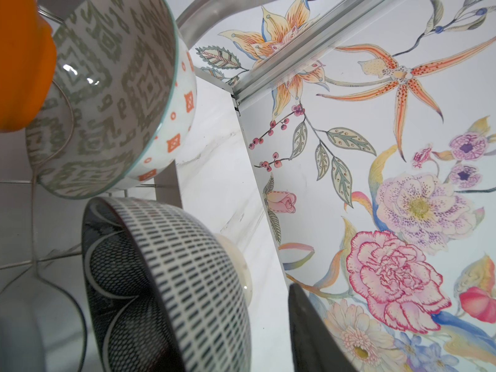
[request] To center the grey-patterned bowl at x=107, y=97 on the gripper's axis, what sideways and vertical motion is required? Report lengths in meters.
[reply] 0.114 meters to the left, then 0.069 meters up
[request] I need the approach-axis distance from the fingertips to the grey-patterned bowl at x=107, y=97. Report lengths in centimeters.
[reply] 10.6 centimeters
